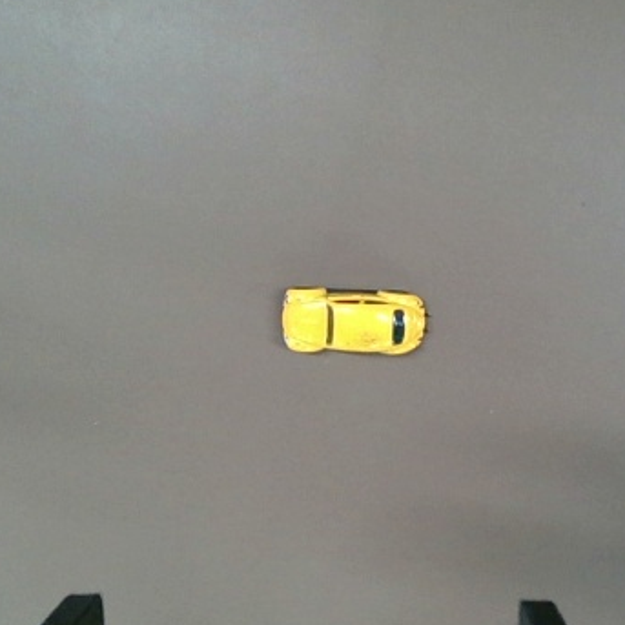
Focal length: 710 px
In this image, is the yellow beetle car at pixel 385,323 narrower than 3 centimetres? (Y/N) N
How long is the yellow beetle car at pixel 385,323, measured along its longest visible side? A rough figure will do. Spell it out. ten centimetres
